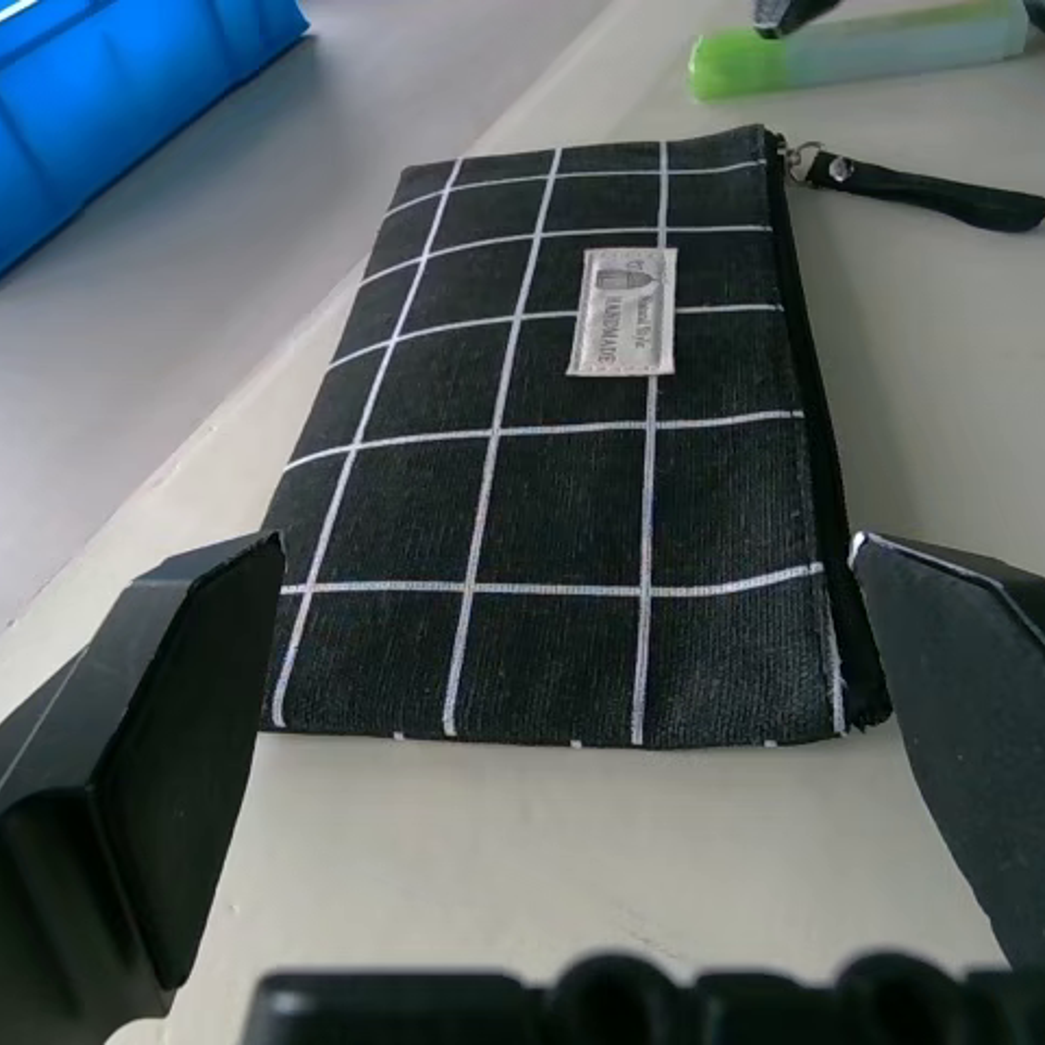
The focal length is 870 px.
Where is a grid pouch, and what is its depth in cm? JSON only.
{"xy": [538, 554], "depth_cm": 18.3}
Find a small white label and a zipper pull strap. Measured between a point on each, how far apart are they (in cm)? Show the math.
Small white label: at (630, 281), depth ≈ 24.1 cm
Zipper pull strap: at (989, 207), depth ≈ 24.1 cm
Offset across the image ≈ 10.4 cm
Depth offset = 24.1 - 24.1 = 0.0 cm
Straight-line distance = sqrt(offset across the image^2 + depth offset^2) = sqrt(10.4^2 + 0.0^2) = 10.4 cm
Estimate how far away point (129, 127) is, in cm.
43.9
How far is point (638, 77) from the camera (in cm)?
38.0
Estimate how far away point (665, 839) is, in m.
0.151
